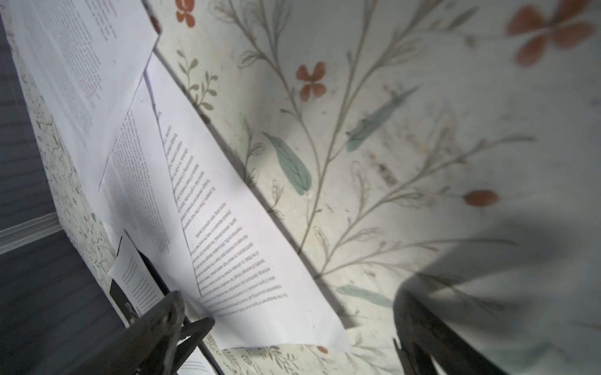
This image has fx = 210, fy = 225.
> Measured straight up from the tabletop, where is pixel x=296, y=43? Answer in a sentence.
It's 0.00 m up.
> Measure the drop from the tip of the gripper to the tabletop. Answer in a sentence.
The tips are 0.03 m up.
